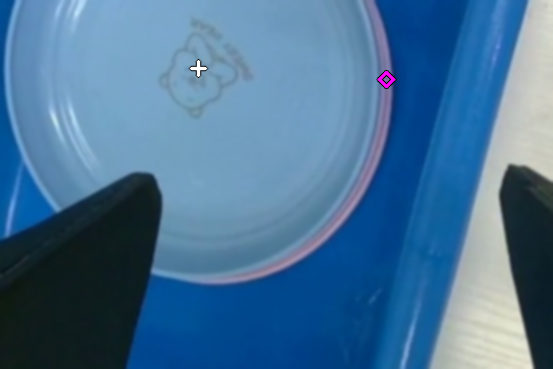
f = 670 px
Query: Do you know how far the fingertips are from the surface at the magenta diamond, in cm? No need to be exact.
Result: 16
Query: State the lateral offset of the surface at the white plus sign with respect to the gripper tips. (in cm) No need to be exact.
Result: left 7
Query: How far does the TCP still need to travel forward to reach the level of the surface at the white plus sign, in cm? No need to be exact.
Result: 15
